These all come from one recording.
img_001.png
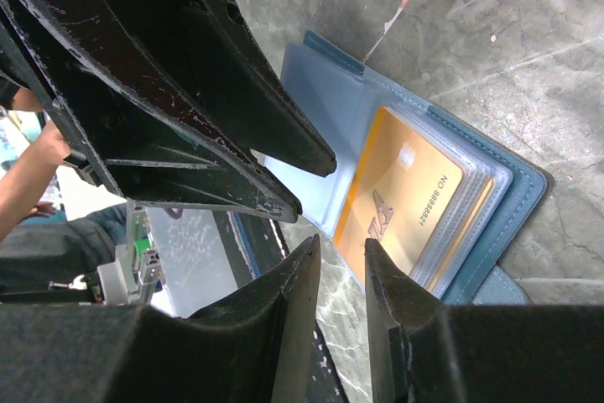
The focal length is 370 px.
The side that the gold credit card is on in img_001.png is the right.
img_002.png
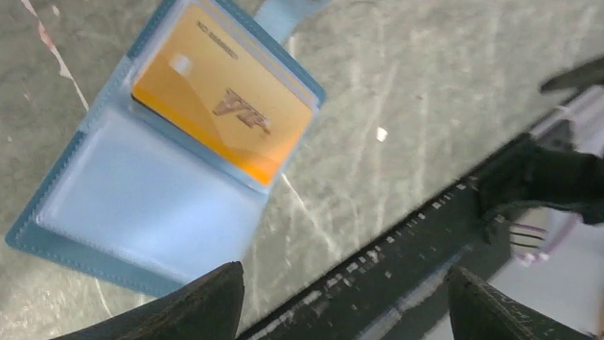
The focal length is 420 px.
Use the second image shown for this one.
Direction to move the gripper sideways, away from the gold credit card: right.
